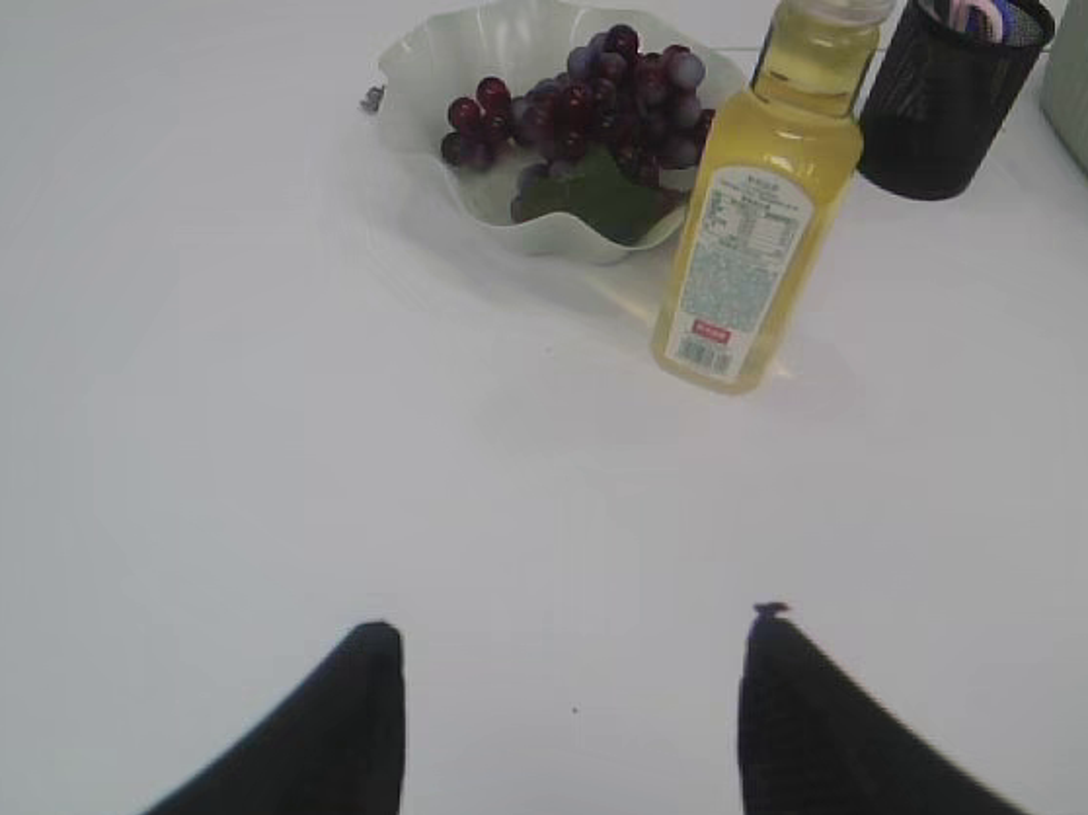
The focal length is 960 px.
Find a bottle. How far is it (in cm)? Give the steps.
Position in the image: (780, 156)
Edge pixels: (703, 161), (836, 206)
Size in pixels = sqrt((836 - 703)^2 + (206 - 161)^2) = 140 px
Actual size: about 5.6 cm
Distance = focal length * actual size / size in pixels = 960 * 5.6 / 140 = 38.4 cm
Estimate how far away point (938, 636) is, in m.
0.404
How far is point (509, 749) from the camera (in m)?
0.353
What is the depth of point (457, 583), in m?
0.391
